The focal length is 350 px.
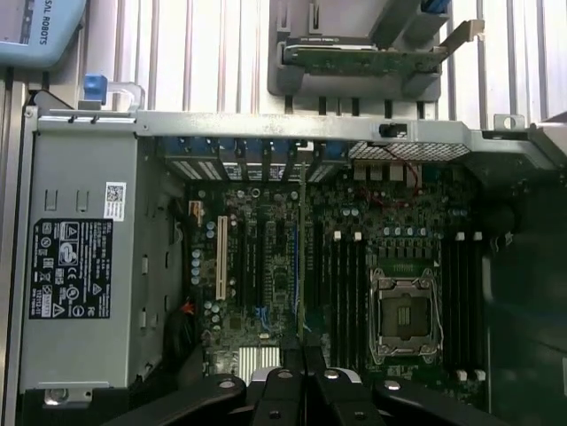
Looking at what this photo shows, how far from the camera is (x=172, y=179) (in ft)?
1.053

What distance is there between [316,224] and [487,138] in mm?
179

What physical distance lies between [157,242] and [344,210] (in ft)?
0.639

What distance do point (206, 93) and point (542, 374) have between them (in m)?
0.432

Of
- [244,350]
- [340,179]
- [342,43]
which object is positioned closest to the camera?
[342,43]

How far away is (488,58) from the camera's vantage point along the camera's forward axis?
1.415 ft

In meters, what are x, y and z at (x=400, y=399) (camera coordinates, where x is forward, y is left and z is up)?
(0.093, -0.032, -0.049)

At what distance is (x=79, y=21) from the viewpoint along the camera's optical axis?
0.378 meters

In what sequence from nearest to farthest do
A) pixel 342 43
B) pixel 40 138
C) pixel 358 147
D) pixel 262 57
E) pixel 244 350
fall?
pixel 40 138
pixel 358 147
pixel 342 43
pixel 244 350
pixel 262 57

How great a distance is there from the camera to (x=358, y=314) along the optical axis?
0.375 metres

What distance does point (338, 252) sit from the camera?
0.378 m

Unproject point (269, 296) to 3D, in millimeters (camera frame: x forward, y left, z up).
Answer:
(373, 14, -85)

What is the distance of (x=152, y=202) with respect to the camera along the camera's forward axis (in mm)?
270

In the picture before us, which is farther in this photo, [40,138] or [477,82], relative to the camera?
[477,82]

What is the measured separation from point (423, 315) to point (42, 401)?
1.130 feet

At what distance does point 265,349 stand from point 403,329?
150 mm

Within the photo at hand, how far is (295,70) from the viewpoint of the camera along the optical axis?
37.1cm

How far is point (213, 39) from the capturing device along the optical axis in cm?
40.9

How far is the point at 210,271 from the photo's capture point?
14.54 inches

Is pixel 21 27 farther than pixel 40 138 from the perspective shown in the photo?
Yes

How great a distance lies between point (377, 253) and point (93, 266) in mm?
276

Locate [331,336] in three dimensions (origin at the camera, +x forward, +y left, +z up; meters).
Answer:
(0.373, -0.052, -0.128)

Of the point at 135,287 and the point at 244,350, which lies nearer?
the point at 135,287
